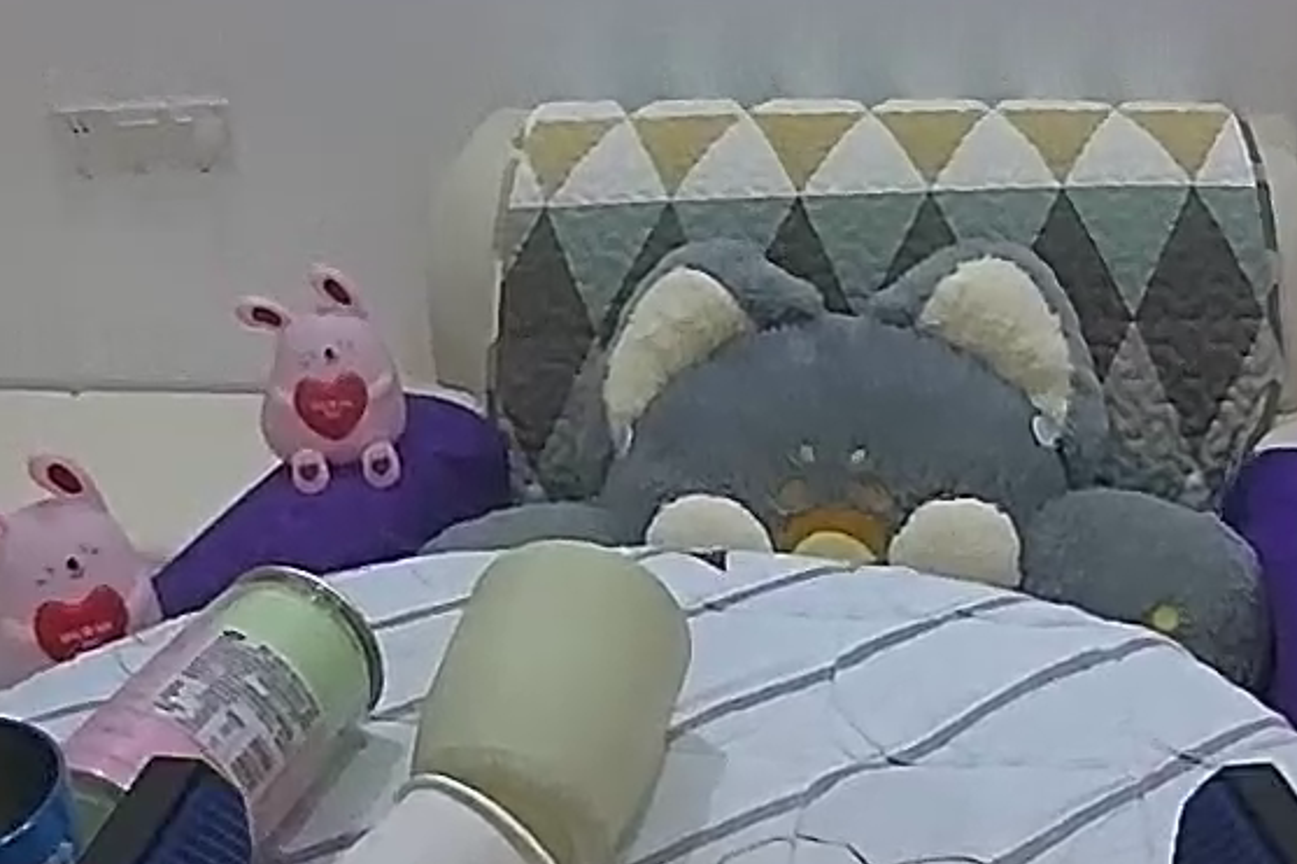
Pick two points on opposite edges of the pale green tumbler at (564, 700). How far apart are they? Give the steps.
True size: about 7.4 cm
Edge pixels: (451, 644), (665, 751)
Size in the image = sqrt((665 - 451)^2 + (751 - 644)^2) = 239 px
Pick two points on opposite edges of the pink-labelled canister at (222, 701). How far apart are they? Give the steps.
True size: about 6.5 cm
Edge pixels: (165, 641), (308, 792)
Size in the image = sqrt((308 - 165)^2 + (792 - 641)^2) = 208 px
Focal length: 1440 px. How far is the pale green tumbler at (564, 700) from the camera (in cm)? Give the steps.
Depth = focal length * true size / size in the image = 1440 * 7.4 / 239 = 44.6 cm
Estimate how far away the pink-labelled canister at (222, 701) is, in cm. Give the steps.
Depth = focal length * true size / size in the image = 1440 * 6.5 / 208 = 45.0 cm
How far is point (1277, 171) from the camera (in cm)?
114.3
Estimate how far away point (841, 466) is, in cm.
102.7
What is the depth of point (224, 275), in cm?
153.5
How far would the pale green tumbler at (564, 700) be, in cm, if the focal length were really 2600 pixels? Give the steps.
Depth = focal length * true size / size in the image = 2600 * 7.4 / 239 = 80.5 cm
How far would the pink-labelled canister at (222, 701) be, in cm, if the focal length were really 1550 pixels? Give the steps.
Depth = focal length * true size / size in the image = 1550 * 6.5 / 208 = 48.4 cm
